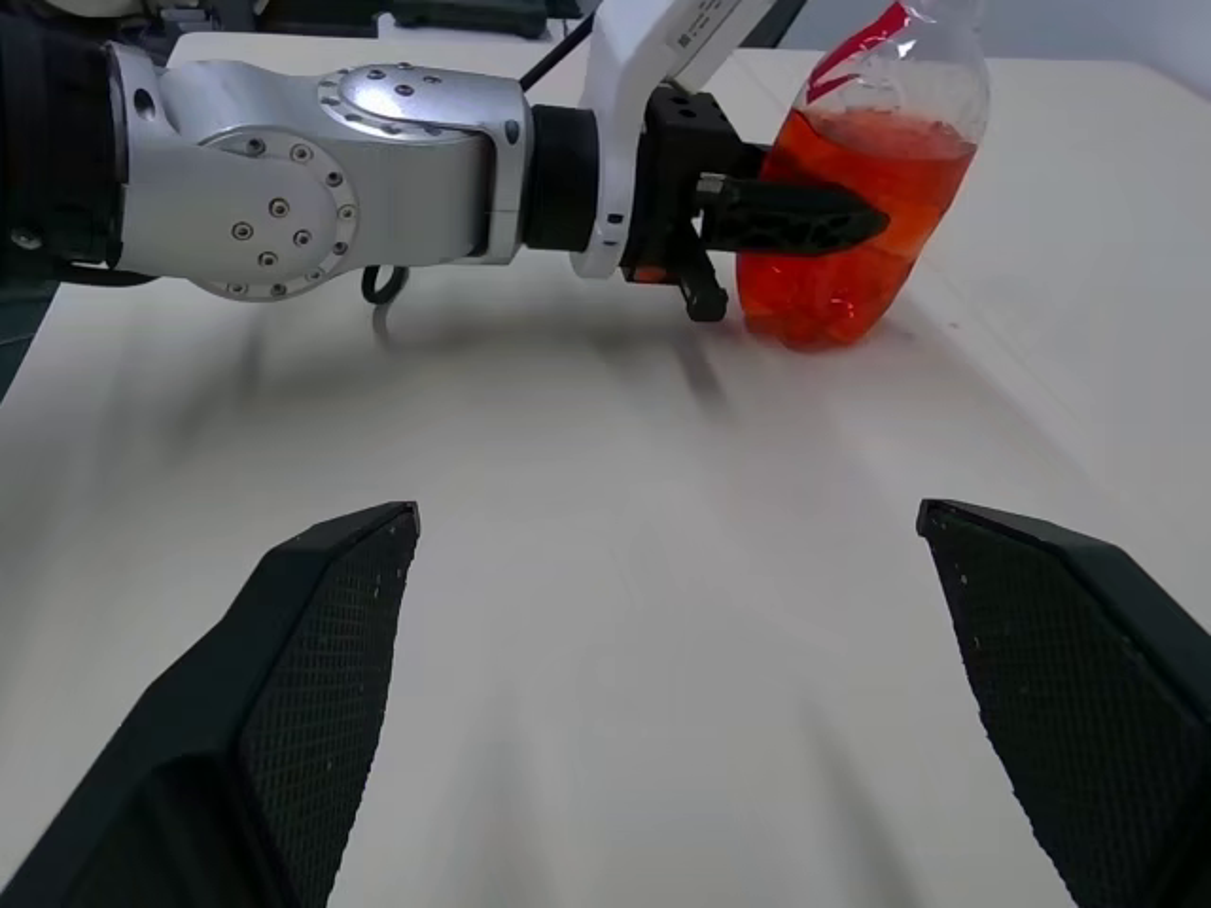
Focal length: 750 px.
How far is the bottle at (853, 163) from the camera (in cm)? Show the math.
Actual span ≈ 7.6 cm
Endpoints: (779, 129), (949, 209)
Span in pixels = sqrt((949 - 779)^2 + (209 - 129)^2) = 188 px
Depth = focal length * actual span / span in pixels = 750 * 7.6 / 188 = 30.3 cm
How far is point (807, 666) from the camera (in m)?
0.221
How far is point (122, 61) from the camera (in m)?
0.205
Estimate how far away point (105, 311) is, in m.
0.307
